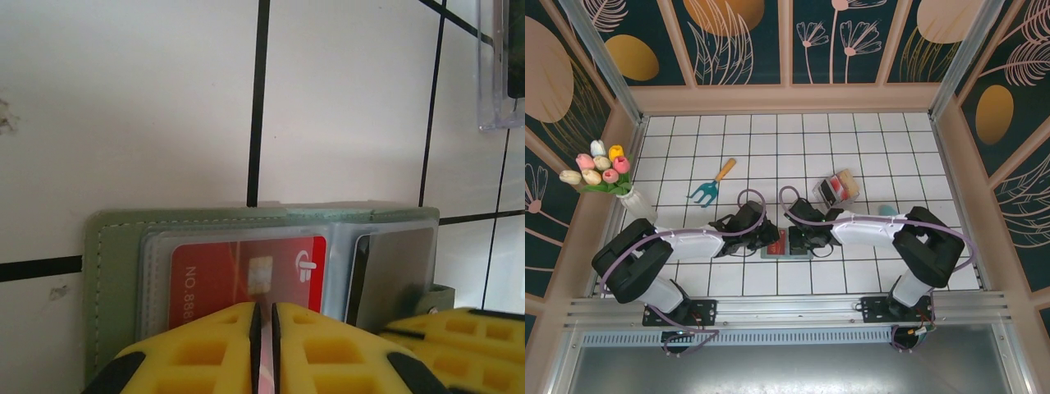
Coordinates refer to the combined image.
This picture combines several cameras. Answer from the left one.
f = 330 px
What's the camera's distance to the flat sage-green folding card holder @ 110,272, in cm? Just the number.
7.6
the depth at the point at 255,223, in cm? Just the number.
9.5
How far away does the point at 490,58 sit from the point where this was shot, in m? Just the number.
0.181
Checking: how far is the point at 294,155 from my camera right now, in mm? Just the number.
107
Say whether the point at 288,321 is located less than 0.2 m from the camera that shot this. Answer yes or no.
yes
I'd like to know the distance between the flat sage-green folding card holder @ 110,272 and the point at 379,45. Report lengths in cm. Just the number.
12.2
